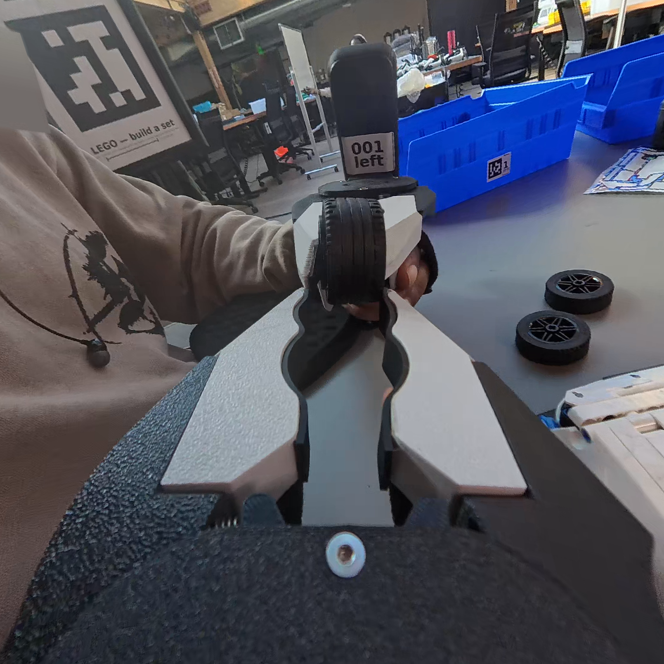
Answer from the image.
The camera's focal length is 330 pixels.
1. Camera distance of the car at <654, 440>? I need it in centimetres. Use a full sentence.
The depth of the car at <654, 440> is 11.6cm.
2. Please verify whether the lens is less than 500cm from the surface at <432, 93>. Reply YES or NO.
YES.
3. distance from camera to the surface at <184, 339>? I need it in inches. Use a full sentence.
In camera coordinates, the surface at <184, 339> has a depth of 14.8in.
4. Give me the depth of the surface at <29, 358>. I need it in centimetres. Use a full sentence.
The surface at <29, 358> sits 19.9cm from the camera.
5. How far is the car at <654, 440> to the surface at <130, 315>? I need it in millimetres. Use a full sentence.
The 3D distance between the car at <654, 440> and the surface at <130, 315> comes to 336mm.
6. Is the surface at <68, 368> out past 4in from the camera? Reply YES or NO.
YES.
